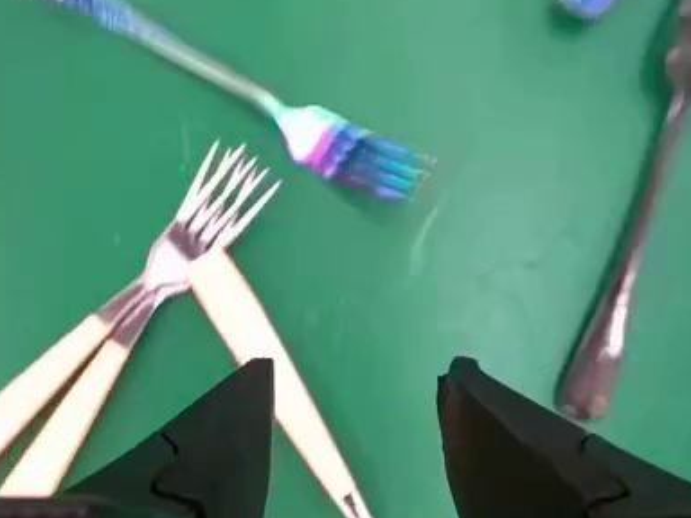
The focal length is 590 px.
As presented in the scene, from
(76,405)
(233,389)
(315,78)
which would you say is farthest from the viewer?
(315,78)

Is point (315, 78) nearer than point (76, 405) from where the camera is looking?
No

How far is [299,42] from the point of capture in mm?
262

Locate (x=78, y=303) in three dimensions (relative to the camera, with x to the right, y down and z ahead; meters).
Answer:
(-0.114, 0.019, 0.239)

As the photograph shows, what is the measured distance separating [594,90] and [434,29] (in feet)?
0.241

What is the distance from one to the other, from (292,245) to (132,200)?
73 millimetres

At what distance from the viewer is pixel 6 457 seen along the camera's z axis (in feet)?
0.737

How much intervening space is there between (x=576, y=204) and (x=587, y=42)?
0.073 meters

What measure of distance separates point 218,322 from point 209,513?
18.0cm

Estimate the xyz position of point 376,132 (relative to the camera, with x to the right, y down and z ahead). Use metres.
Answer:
(0.013, -0.054, 0.256)

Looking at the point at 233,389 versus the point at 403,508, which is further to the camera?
the point at 403,508

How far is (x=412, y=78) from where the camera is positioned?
26.0 centimetres

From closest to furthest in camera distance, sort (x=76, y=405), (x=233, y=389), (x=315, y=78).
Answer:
(x=233, y=389) → (x=76, y=405) → (x=315, y=78)

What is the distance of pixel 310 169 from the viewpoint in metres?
0.252

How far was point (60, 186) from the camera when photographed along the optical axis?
248 mm

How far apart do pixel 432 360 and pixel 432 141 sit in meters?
0.093

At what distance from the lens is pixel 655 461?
23.3cm

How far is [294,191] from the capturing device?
0.250m

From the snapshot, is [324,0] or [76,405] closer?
[76,405]

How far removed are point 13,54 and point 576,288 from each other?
0.882ft

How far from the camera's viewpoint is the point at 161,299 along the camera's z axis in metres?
0.239

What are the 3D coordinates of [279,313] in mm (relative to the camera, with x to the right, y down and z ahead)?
(-28, 23, 241)

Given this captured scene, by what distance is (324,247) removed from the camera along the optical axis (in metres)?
0.246
